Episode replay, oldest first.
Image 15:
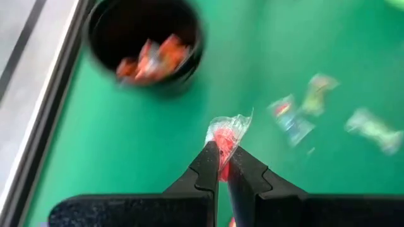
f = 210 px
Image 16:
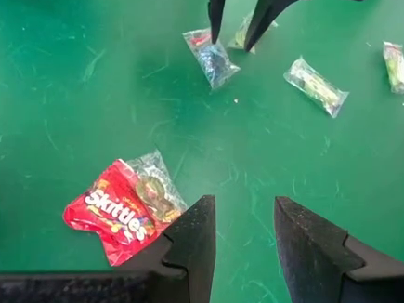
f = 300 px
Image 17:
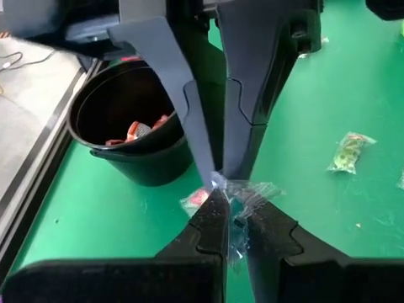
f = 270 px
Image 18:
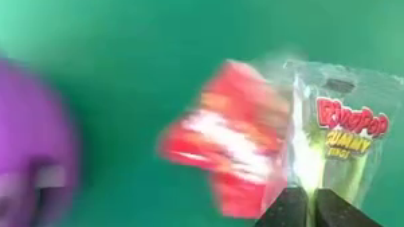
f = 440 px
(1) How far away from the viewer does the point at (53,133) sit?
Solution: I'd estimate 9.2 inches.
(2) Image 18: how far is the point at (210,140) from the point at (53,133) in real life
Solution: Straight line: 3.2 inches.
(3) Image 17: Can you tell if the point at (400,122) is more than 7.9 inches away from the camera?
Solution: Yep
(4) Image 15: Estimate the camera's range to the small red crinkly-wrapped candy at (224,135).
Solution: It's roughly 4.2 inches from the lens.
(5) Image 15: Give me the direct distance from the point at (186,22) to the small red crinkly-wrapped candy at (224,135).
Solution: 9.6 inches
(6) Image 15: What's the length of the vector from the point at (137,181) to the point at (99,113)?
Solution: Around 5.2 inches, point to point.
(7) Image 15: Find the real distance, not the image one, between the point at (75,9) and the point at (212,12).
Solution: The distance is about 10.1 inches.
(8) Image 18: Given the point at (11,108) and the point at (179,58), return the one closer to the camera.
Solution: The point at (11,108) is closer to the camera.
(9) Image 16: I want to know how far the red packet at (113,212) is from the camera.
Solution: 9.6 inches or so.
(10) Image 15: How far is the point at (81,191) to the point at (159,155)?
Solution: Somewhere around 5.1 inches.
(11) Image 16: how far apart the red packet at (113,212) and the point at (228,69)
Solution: Best guess: 7.6 inches.
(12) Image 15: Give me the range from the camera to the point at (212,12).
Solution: I'd estimate 15.1 inches.
